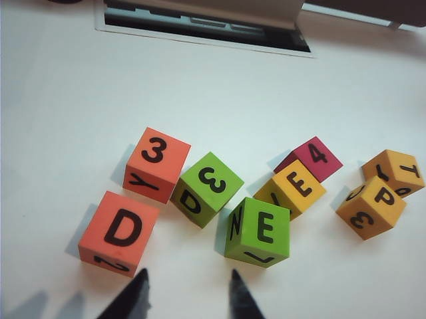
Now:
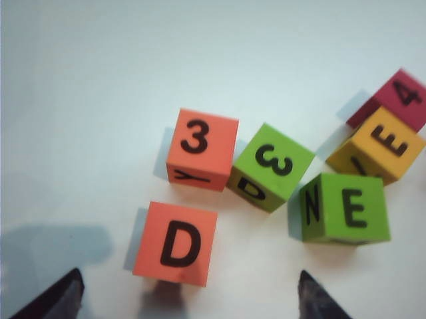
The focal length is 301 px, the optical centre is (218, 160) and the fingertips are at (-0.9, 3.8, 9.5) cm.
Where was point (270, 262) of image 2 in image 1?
[195, 267]
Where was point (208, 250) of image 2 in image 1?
[146, 238]
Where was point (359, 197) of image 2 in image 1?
[270, 220]
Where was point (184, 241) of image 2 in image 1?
[128, 227]
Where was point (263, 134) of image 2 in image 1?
[208, 159]
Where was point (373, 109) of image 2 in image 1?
[292, 160]
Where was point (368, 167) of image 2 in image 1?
[281, 201]
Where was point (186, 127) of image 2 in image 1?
[148, 141]
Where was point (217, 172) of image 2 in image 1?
[167, 179]
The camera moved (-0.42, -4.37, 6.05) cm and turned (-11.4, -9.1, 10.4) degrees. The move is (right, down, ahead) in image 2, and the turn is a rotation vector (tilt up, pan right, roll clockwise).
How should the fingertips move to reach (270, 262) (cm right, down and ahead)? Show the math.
Match in image 1: (195, 267)
Lens distortion: small
Without the rotation = (195, 267) rotated by (11.4, 9.1, -10.4) degrees = (256, 202)
Shift in y = 202 - 262 = -60 px
Pixels from centre = 202 - 160 = 42 px
Depth = (focal length * move down - pixels from centre * move ahead) / shift = (301 * (-4.37) - 42 * 6.05) / (-60) = (-1315.37 - 254.1) / (-60) = -1569.47 / (-60) = 26.2 cm
Right of the camera = (x - centre x) * depth / focal length = (270 - 218) * 26.2 / 301 = 4.5 cm
Down from the camera = (y - centre y) * depth / focal length = (262 - 160) * 26.2 / 301 = 8.9 cm
From the fingertips = (right, down, depth) - fingertips = (4.5, 8.9, 26.2) - (-0.9, 3.8, 9.5) = (5.4, 5.1, 16.7) cm
Would closing now pinch that exact spot? no
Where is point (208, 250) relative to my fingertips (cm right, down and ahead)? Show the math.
Match in image 1: (146, 238)
Lens distortion: small
Without the rotation = (146, 238) rotated by (11.4, 9.1, -10.4) degrees = (206, 182)
Shift in y = 182 - 250 = -68 px
Pixels from centre = 182 - 160 = 22 px
Depth = (focal length * move down - pixels from centre * move ahead) / shift = (301 * (-4.37) - 22 * 6.05) / (-68) = (-1315.37 - 133.1) / (-68) = -1448.47 / (-68) = 21.3 cm
Right of the camera = (x - centre x) * depth / focal length = (208 - 218) * 21.3 / 301 = -0.7 cm
Down from the camera = (y - centre y) * depth / focal length = (250 - 160) * 21.3 / 301 = 6.4 cm
From the fingertips = (right, down, depth) - fingertips = (-0.7, 6.4, 21.3) - (-0.9, 3.8, 9.5) = (0.2, 2.6, 11.8) cm
Would closing now pinch that exact spot? no
